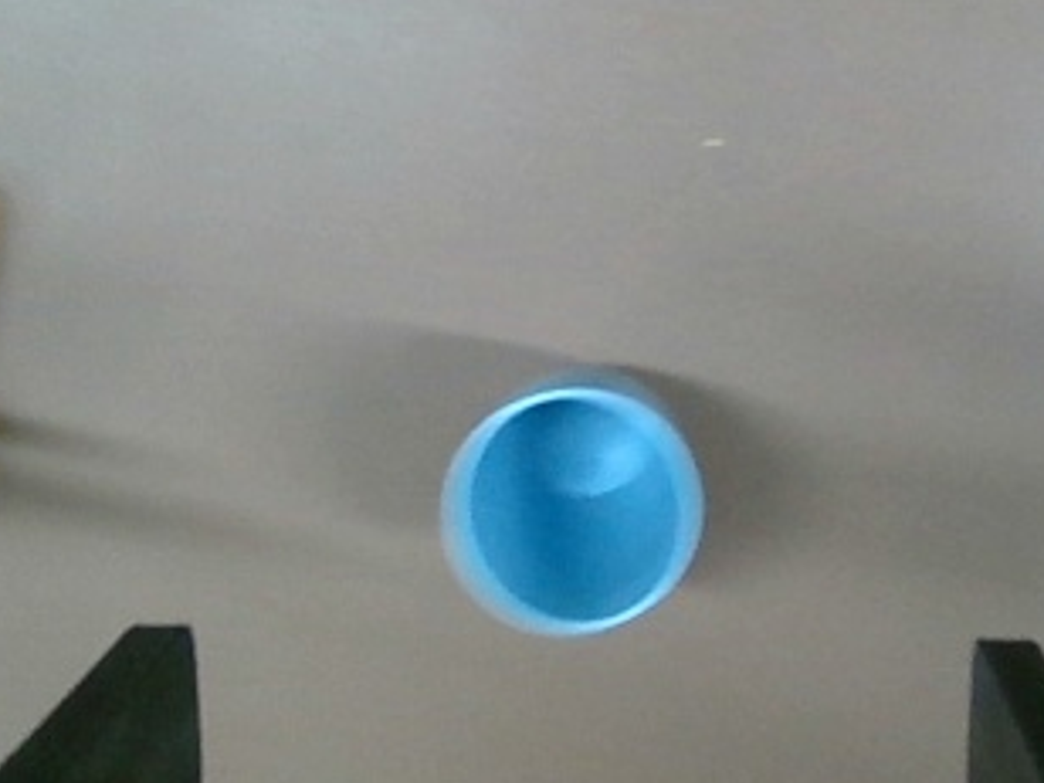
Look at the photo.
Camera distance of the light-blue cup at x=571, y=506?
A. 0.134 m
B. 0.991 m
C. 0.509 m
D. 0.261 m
C
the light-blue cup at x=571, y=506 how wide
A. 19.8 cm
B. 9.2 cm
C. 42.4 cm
B
